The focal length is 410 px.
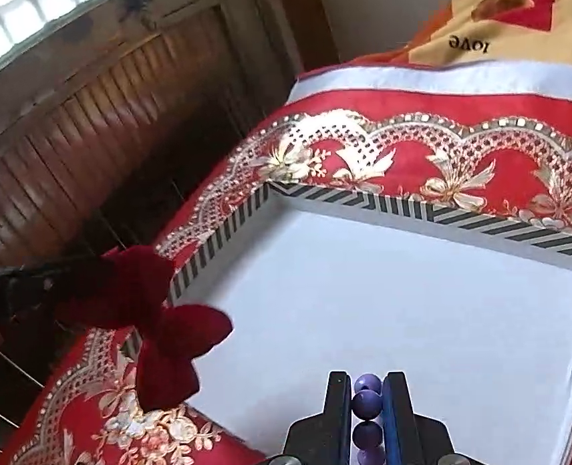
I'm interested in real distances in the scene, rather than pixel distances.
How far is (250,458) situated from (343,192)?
0.239 m

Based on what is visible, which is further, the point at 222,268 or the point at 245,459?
the point at 222,268

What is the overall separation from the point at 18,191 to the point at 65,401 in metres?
0.271

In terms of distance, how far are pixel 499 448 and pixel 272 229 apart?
0.297 metres

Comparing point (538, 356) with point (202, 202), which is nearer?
point (538, 356)

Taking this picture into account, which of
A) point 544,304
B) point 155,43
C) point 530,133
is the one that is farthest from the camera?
point 155,43

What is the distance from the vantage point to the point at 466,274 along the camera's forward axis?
11.69 inches

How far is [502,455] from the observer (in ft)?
0.621

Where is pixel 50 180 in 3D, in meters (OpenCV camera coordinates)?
(-0.321, -0.078, 0.491)

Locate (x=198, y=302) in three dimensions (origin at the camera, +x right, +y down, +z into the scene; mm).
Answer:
(-82, 64, 376)

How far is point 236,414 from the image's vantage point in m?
0.280

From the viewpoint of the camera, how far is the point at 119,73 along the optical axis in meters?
0.544

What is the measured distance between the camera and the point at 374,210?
361 mm

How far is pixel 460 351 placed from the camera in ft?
0.826

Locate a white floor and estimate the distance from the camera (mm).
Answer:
(421, 315), 285 mm

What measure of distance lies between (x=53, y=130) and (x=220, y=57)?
13.08 inches

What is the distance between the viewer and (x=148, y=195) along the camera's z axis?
627mm

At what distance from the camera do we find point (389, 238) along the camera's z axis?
354 mm

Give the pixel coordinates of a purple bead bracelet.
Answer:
(367, 402)
